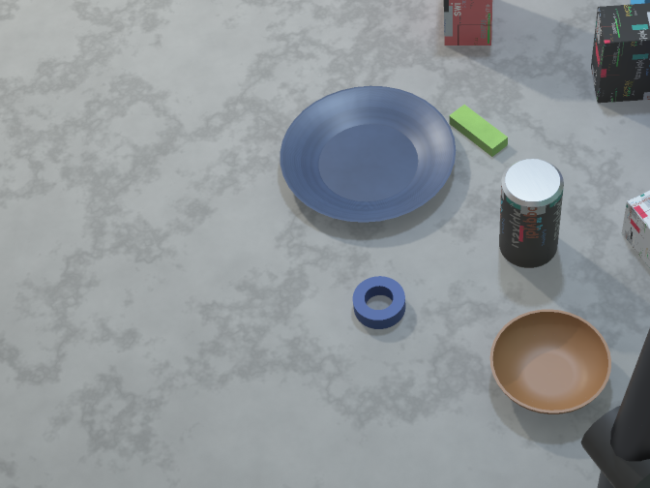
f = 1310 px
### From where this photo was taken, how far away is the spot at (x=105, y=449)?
1.39 m.

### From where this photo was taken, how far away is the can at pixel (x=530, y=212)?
1.39 m.

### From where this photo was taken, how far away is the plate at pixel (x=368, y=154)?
1.59 m.

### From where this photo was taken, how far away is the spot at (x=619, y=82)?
1.58 m.

